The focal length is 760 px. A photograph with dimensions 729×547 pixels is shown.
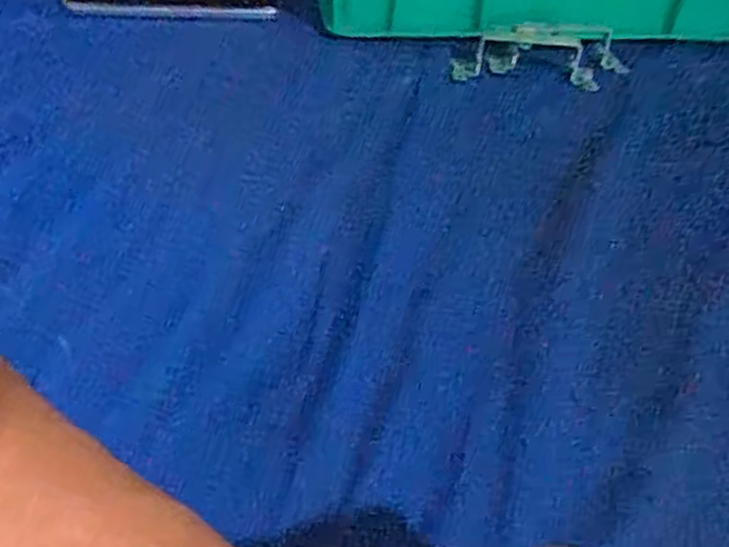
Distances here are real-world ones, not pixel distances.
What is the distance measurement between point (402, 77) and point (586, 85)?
0.457 feet

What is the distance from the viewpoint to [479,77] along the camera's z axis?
0.567m

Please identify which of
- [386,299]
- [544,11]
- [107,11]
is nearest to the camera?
[107,11]

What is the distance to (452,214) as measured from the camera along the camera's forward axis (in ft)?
2.207

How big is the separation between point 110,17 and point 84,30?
2.5 cm

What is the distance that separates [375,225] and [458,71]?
0.571ft

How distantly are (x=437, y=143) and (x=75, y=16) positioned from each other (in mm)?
294

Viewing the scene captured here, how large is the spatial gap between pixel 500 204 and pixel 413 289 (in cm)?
11.9

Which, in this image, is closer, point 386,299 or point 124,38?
point 124,38

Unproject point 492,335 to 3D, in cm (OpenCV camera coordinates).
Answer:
(12.5, 6.0, 73.8)

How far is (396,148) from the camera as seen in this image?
63.1cm

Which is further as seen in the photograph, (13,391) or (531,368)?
(531,368)

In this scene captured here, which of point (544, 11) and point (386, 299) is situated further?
point (386, 299)

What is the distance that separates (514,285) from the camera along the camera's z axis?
71.5cm

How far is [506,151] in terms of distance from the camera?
0.626 m

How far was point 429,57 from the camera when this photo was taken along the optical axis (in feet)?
1.851

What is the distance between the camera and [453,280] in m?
0.713

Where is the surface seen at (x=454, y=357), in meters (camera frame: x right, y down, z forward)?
(0.088, 0.082, 0.742)

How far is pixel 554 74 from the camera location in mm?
558

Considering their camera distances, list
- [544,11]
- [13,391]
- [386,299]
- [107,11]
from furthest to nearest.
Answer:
[386,299] > [544,11] > [107,11] > [13,391]

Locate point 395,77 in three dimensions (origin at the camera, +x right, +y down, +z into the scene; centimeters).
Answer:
(2.4, -14.9, 57.4)

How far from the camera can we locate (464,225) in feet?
2.229

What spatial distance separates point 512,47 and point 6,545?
0.453 metres
